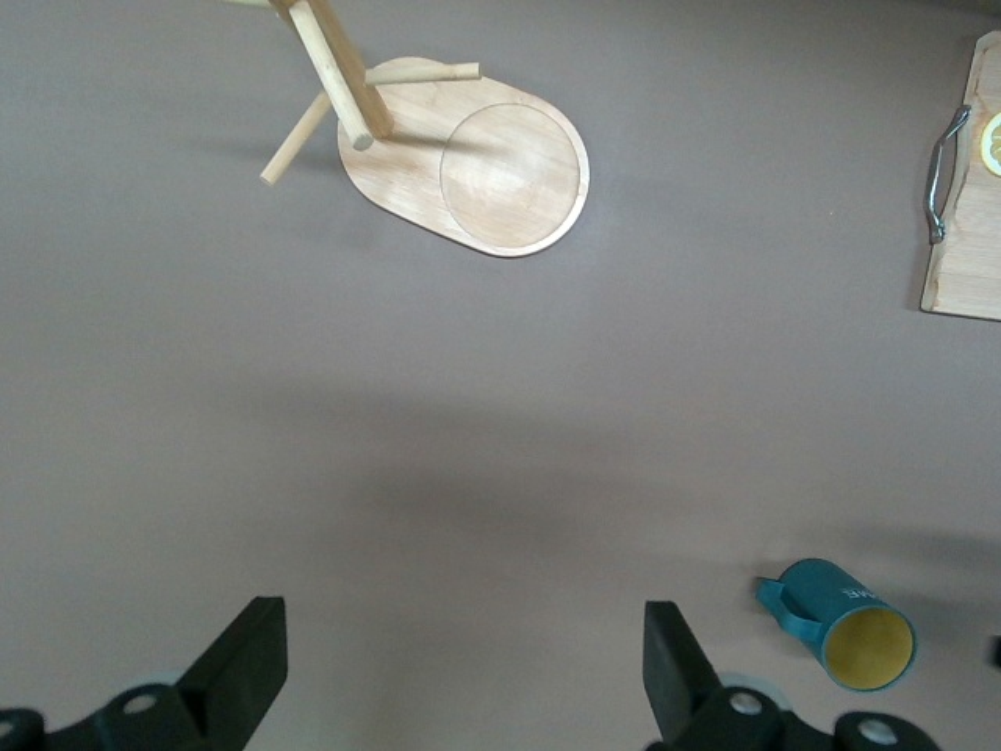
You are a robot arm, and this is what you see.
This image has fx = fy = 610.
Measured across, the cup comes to 7.2 cm.
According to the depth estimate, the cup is 51.4 cm from the camera.
